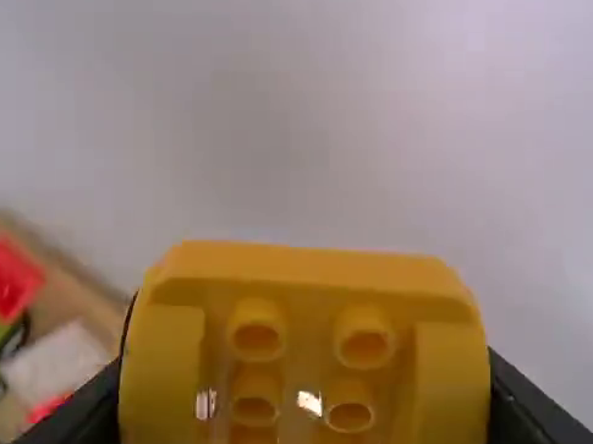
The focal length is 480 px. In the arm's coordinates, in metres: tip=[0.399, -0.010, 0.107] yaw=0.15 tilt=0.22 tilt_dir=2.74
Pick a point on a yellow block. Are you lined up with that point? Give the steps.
Yellow block: pixel (302, 385)
Spot straight below the gripper: (302, 366)
Offset right in the image ≈ 0.004 m
Offset up in the image ≈ 0.012 m (measured parallel to the ground, though from here the point appears below the landing spot)
Image right, in the arm's axes = (cos(yaw), sin(yaw)) = (cos(0.15), sin(0.15)) = (0.989, 0.149)
Image up, in the arm's axes = (-sin(yaw), cos(yaw)) = (-0.149, 0.989)
Move = offset right · image right + offset up · image up = 0.004 · (0.989, 0.149) + 0.012 · (-0.149, 0.989) = (0.002, 0.012) m
Target = tip + move = (0.399, -0.010) + (0.002, 0.012) = (0.401, 0.002) m
Length of the move = √(0.002² + 0.012²) = 0.012 m
Lined up (within 0.02 m)? 0.012 < 0.02, so yes
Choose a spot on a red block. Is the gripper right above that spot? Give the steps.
Red block: pixel (3, 278)
Spot straight below the gripper: (302, 366)
Offset right in the image ≈ -0.174 m
Offset up in the image ≈ -0.056 m (measured parallel to the ground, though from here the point appears above the landing spot)
Image right, in the arm's axes = (cos(yaw), sin(yaw)) = (cos(0.15), sin(0.15)) = (0.989, 0.149)
Image up, in the arm's axes = (-sin(yaw), cos(yaw)) = (-0.149, 0.989)
Move = offset right · image right + offset up · image up = -0.174 · (0.989, 0.149) + (-0.056) · (-0.149, 0.989) = (-0.164, -0.081) m
Target = tip + move = (0.399, -0.010) + (-0.164, -0.081) = (0.235, -0.091) m
Length of the move = √((-0.164)² + (-0.081)²) = 0.183 m
Lined up (within 0.02 m)? 0.183 ≥ 0.02, so no
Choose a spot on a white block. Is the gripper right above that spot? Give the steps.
White block: pixel (59, 365)
Spot straight below the gripper: (302, 366)
Offset right in the image ≈ -0.162 m
Offset up in the image ≈ -0.116 m
Image right, in the arm's axes = (cos(yaw), sin(yaw)) = (cos(0.15), sin(0.15)) = (0.989, 0.149)
Image up, in the arm's axes = (-sin(yaw), cos(yaw)) = (-0.149, 0.989)
Move = offset right · image right + offset up · image up = -0.162 · (0.989, 0.149) + (-0.116) · (-0.149, 0.989) = (-0.143, -0.139) m
Target = tip + move = (0.399, -0.010) + (-0.143, -0.139) = (0.256, -0.149) m
Length of the move = √((-0.143)² + (-0.139)²) = 0.199 m
Lined up (within 0.02 m)? 0.199 ≥ 0.02, so no
